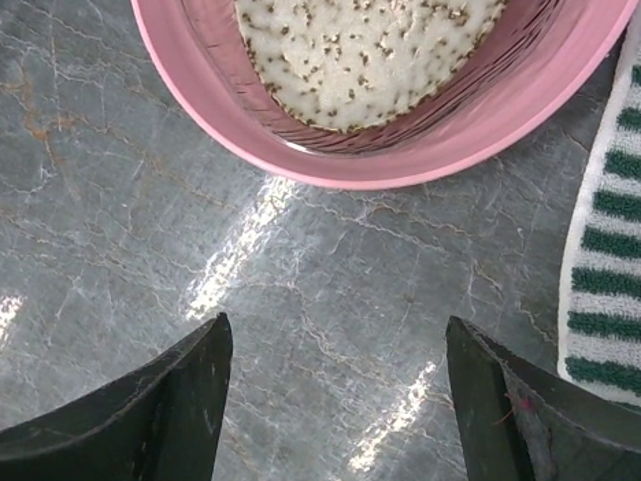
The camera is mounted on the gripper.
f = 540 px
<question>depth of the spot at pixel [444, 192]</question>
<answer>Roughly 22.0 cm.</answer>
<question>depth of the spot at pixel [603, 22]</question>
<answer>Roughly 17.5 cm.</answer>
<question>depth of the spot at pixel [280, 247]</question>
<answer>Roughly 24.5 cm.</answer>
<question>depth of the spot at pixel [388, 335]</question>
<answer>Roughly 23.3 cm.</answer>
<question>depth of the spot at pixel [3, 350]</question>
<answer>Roughly 30.3 cm.</answer>
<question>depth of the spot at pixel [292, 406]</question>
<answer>Roughly 25.1 cm.</answer>
